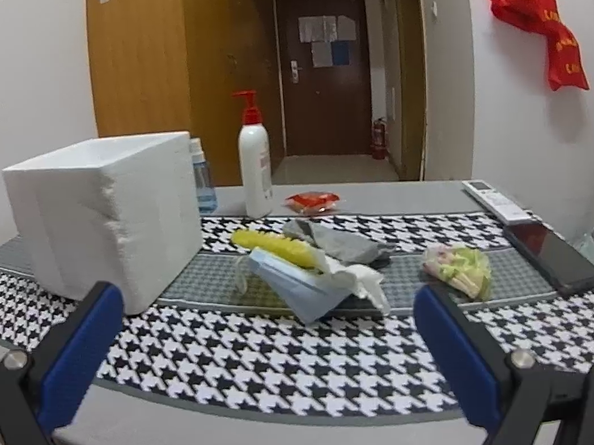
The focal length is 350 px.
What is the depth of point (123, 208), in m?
0.302
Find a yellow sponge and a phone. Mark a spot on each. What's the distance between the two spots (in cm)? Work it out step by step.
Yellow sponge: at (288, 248), depth ~ 31.3 cm
Phone: at (543, 256), depth ~ 32.0 cm
Gap across the image ~ 32.0 cm
Depth gap = 32.0 - 31.3 = 0.7 cm
Distance = sqrt(gap across the image**2 + depth gap**2) = sqrt(32.0**2 + 0.7**2) = 32.0 cm
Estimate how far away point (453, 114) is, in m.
1.524
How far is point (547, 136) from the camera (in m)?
1.180
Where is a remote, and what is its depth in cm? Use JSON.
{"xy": [483, 192], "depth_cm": 52.0}
